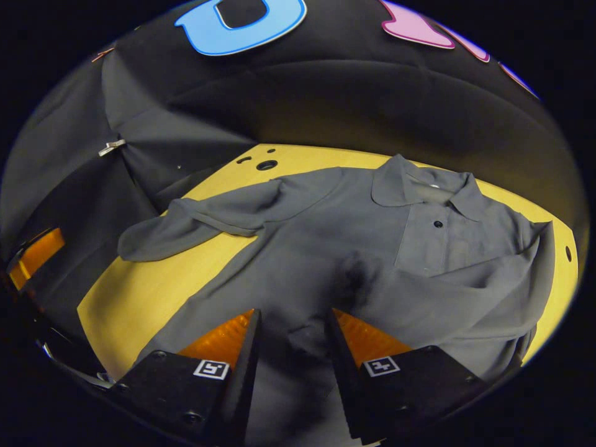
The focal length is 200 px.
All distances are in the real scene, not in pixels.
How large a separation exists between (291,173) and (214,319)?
35.1cm

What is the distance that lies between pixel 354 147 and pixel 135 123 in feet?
2.354

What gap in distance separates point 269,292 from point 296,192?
203 mm

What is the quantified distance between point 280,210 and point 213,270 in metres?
0.148

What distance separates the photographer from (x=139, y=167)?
21.34 inches

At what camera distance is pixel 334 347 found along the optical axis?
0.312 feet

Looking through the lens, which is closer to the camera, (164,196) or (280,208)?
(280,208)

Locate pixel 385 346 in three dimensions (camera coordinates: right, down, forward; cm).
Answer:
(4.9, 7.4, 8.0)

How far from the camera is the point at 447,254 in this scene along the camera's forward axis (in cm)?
20.6

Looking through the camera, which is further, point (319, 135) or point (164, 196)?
point (164, 196)

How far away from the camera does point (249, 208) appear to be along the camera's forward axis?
0.303 m

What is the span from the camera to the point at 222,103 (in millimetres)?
421

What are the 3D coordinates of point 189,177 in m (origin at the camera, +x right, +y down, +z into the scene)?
(-0.402, -0.200, 0.649)

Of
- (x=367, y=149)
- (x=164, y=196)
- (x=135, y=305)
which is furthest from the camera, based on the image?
(x=164, y=196)

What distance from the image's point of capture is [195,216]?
0.991 ft

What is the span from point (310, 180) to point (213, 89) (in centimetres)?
38.6

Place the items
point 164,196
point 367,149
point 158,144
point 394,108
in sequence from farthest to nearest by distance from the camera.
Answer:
point 164,196 → point 158,144 → point 367,149 → point 394,108

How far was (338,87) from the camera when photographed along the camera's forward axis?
0.925 ft

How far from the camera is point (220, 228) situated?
0.956 feet

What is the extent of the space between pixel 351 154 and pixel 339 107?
5.24 inches

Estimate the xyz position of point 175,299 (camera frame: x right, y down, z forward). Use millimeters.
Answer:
(-174, 123, 226)

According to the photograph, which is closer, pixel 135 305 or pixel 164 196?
pixel 135 305

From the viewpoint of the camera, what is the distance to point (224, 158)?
24.02 inches
